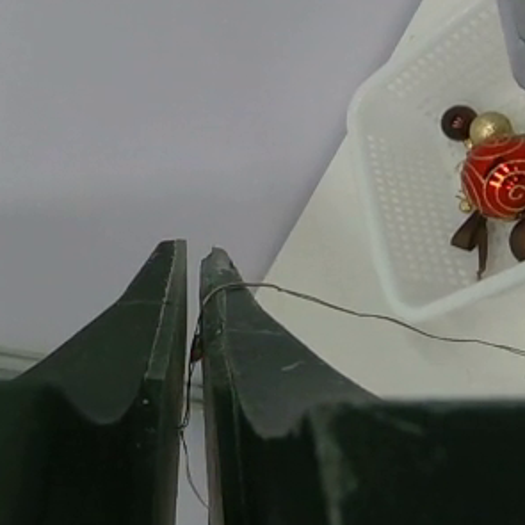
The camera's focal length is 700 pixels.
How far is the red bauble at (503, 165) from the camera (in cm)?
59.5
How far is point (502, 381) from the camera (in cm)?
61.3
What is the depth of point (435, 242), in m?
0.669
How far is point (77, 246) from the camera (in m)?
0.827
